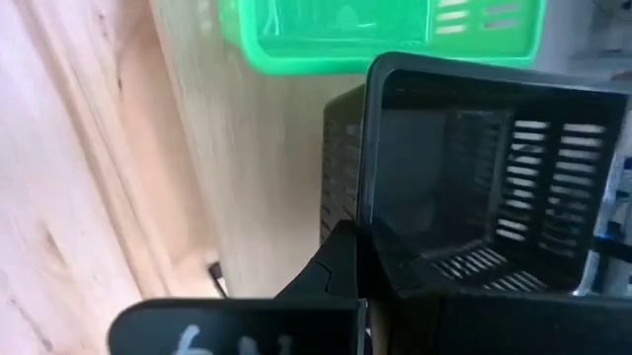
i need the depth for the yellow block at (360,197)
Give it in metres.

I don't see a yellow block.

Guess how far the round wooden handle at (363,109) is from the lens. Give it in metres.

I don't see the round wooden handle anywhere in the frame.

Please report the distance between the lens and the surface at (118,29). Give it in metres.

0.149 m

How far away from the viewer does the surface at (10,163) sit? Give it in metres.

0.140 m

the depth at the held basket at (464,177)? Give it in metres.

0.184 m

